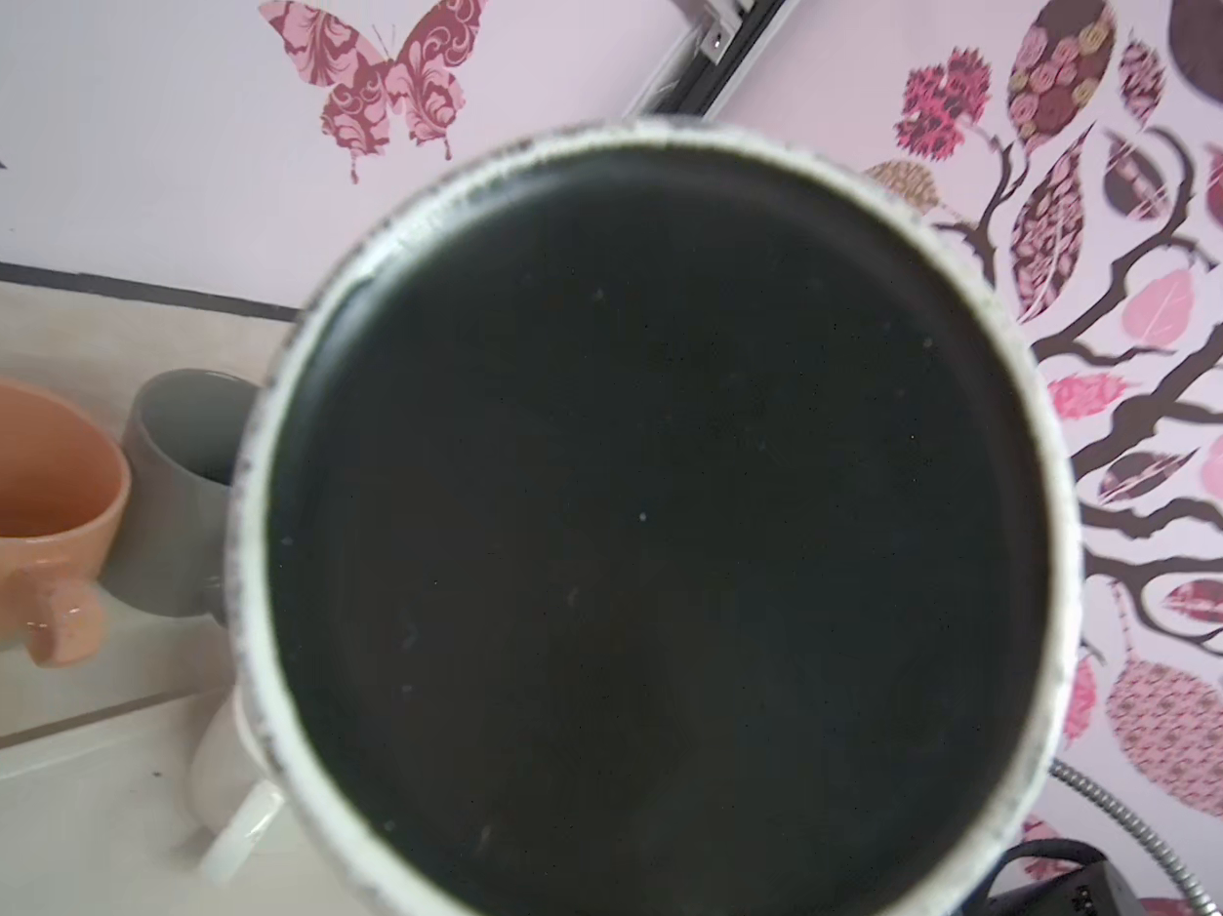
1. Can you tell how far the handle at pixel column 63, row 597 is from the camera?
About 0.277 m
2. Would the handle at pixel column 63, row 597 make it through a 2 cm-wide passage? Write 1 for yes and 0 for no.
0
